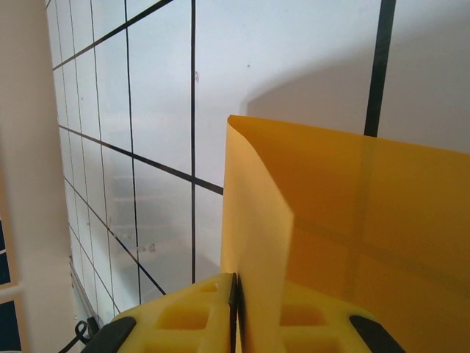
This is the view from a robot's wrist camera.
[request] Give me the side offset to the orange-yellow paper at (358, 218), measured from the fingertips.
(a) 3.5 cm to the right (b) 3.5 cm to the left
[reply] a
